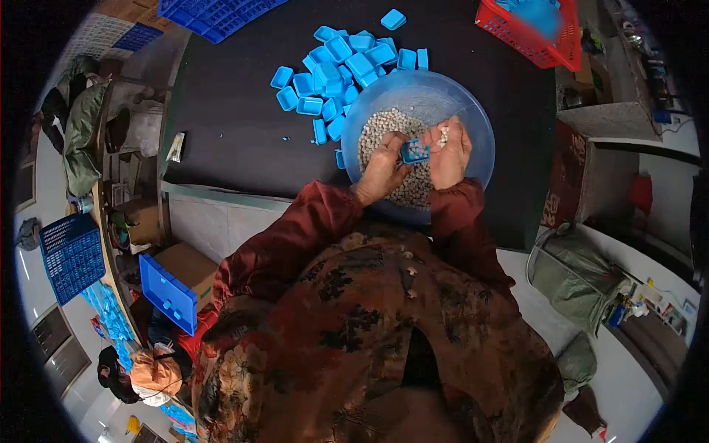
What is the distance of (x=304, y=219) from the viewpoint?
31.9 cm

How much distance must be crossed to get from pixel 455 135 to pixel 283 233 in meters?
0.281

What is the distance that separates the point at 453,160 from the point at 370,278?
0.205 meters

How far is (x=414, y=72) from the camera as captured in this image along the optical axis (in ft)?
1.218

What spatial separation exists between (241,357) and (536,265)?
1.719m

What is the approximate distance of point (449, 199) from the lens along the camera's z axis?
303mm

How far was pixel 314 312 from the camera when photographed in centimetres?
18.1

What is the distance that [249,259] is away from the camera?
264 millimetres

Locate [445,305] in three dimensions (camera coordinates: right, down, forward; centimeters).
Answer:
(8.1, 7.6, 20.3)

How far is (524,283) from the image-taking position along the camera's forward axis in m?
1.282

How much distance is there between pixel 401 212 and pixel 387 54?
347 millimetres

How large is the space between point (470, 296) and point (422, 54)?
1.619ft

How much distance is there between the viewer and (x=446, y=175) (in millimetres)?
308

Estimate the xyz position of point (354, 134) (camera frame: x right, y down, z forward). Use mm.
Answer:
(-15, -184, 421)

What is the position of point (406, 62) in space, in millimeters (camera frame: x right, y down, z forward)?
(99, -372, 404)

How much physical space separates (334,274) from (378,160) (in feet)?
0.643

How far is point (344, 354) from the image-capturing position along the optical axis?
151 millimetres

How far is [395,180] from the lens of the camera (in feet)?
1.162
